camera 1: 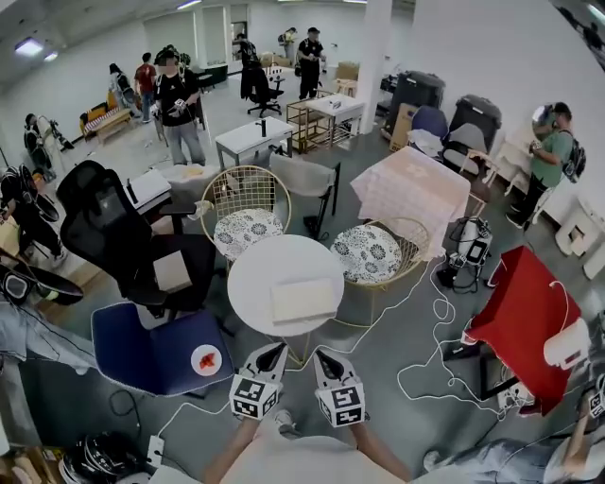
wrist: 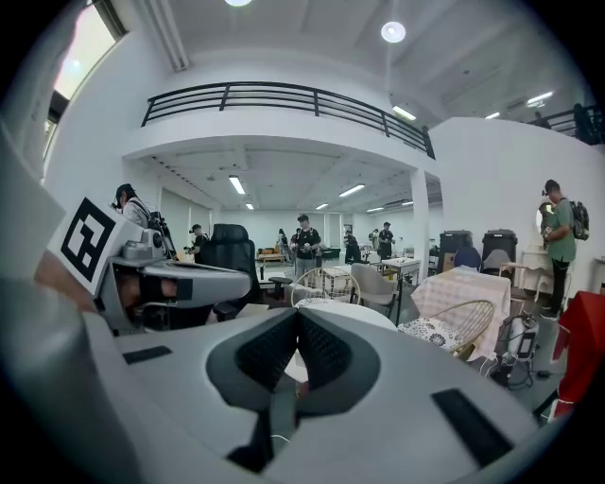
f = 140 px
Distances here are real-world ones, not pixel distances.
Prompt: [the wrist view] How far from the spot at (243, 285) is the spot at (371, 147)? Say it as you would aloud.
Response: Two hundred sixty-six centimetres

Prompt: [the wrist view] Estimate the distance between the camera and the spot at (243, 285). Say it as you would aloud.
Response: Thirteen centimetres

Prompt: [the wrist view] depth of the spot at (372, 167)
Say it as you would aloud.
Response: Two hundred ninety-six centimetres

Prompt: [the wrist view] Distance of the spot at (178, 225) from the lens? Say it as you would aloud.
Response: Three hundred thirty-two centimetres

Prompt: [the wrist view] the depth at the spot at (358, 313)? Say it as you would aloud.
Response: Sixty centimetres

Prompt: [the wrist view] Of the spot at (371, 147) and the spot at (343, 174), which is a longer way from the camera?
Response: The spot at (343, 174)

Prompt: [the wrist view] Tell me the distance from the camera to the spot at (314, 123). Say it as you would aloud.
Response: One hundred seventy-one centimetres

